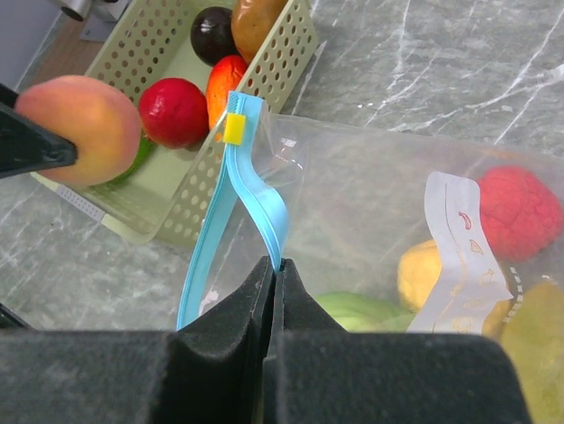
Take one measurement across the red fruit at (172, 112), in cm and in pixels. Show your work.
Actual size ≈ 7.3 cm
Opposite edges: (170, 78), (176, 148)
Size in the image = √((176 - 170)² + (148 - 78)²) = 70 px
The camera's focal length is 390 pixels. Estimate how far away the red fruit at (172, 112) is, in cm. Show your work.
Distance from the camera = focal length · actual size / size in the image = 390 · 7.3 / 70 = 40.7 cm
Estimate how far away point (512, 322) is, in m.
0.253
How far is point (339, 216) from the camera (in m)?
0.368
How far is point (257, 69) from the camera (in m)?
0.365
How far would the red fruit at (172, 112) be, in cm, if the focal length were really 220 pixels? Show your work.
Distance from the camera = focal length · actual size / size in the image = 220 · 7.3 / 70 = 22.9 cm
